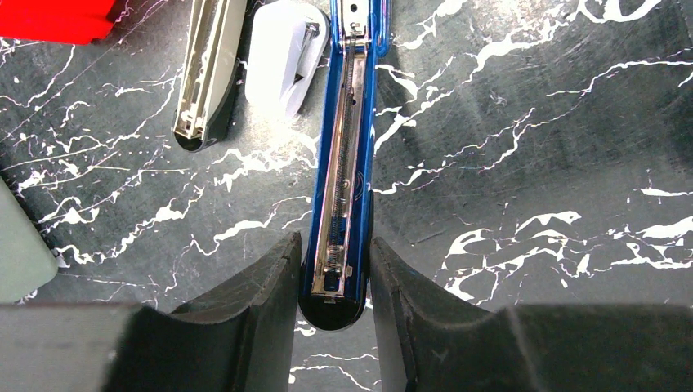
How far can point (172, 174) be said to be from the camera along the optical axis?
0.277m

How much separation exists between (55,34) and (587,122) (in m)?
0.327

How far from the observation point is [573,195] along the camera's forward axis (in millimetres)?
203

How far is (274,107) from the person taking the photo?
0.204m

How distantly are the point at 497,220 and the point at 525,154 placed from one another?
0.044m

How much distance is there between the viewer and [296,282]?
13.0 cm

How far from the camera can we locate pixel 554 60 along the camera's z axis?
185 mm

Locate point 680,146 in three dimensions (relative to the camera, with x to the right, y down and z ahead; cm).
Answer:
(17.7, -2.7, 18.2)

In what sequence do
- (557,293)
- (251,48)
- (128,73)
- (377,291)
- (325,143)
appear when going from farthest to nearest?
(128,73)
(557,293)
(251,48)
(325,143)
(377,291)

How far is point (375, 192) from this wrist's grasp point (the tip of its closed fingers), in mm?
93

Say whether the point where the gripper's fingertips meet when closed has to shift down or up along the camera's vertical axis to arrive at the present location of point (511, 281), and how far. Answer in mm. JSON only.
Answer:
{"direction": "down", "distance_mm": 36}

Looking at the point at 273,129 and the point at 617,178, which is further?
the point at 273,129

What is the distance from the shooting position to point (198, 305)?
75 mm

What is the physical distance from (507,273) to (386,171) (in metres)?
0.103

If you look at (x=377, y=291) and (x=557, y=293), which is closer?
(x=377, y=291)

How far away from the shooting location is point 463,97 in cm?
20.3

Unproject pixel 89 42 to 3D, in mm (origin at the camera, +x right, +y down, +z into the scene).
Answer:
(-182, -114, 253)

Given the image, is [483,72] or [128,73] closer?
[483,72]

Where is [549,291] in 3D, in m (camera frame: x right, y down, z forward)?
(0.134, 0.059, 0.224)

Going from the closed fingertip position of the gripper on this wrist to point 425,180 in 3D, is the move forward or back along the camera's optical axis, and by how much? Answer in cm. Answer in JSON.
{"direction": "forward", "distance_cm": 7.5}

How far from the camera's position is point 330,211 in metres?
0.143

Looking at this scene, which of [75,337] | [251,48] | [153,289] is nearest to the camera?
[75,337]

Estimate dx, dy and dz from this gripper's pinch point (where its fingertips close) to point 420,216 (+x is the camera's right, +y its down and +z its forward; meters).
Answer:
(0.055, -0.006, 0.083)

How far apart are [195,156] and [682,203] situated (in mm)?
307

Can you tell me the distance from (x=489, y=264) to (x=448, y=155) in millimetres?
77

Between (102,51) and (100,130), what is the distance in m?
0.062

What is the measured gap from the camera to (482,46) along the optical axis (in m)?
0.192
